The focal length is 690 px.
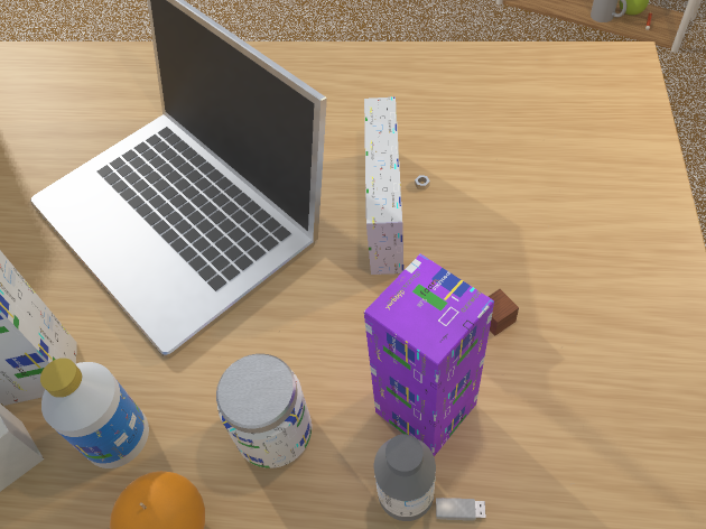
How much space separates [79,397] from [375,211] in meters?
0.329

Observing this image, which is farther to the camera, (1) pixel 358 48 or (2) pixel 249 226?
(1) pixel 358 48

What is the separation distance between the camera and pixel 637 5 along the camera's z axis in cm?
198.7

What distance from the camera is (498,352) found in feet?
2.332

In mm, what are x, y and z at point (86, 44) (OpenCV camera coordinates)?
(-417, -345, 1061)

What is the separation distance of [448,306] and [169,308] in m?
0.361

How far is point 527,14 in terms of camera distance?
2.100 m

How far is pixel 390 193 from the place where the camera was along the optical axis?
0.719 m

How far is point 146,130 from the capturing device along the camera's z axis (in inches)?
36.26

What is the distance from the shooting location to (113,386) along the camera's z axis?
61.1 cm

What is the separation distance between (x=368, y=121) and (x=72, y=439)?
449 mm

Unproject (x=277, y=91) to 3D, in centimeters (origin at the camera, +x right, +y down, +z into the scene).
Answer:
(-7.8, -17.8, 70.1)

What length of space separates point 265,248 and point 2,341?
0.947ft

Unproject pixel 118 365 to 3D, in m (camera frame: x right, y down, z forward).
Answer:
(-0.250, 0.108, 0.734)

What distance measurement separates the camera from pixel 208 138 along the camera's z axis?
0.867 m

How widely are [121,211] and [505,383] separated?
49.8 cm

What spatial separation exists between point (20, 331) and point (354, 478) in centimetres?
33.3

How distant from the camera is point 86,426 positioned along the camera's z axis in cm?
59.2

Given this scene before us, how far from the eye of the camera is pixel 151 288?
2.536ft
